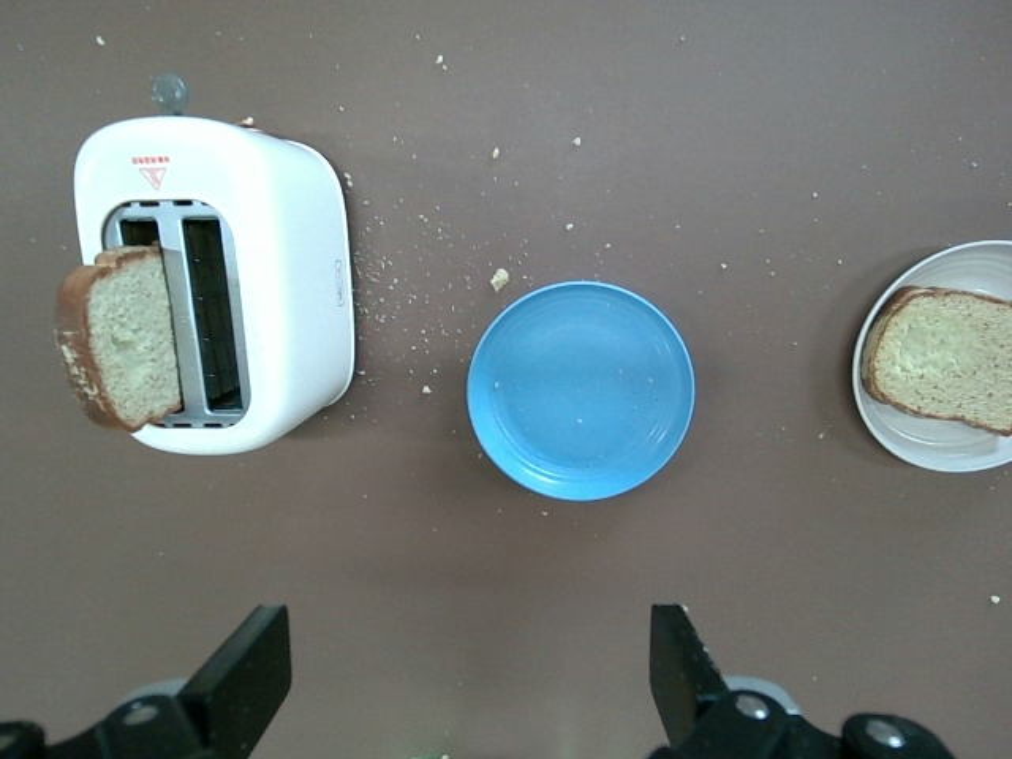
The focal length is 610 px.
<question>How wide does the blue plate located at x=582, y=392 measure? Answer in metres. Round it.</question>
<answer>about 0.20 m</answer>
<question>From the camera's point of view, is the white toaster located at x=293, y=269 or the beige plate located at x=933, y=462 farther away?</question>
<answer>the beige plate</answer>
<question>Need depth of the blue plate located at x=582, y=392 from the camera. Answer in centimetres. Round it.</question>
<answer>about 55 cm</answer>
